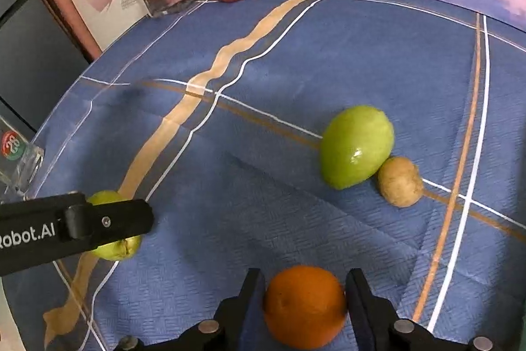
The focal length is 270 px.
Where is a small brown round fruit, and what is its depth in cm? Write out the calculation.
Position in the image: (401, 182)
Opposite edges: (382, 164), (418, 200)
Apparent size = sqrt((418 - 382)^2 + (200 - 164)^2) = 51 px
Actual size ≈ 2.6 cm
Distance from the camera = focal length * actual size / apparent size = 270 * 2.6 / 51 = 13.8 cm
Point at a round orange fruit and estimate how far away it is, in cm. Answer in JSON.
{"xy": [305, 307], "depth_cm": 10.1}
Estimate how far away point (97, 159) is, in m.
0.209
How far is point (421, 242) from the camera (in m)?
0.132
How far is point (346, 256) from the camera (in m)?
0.136
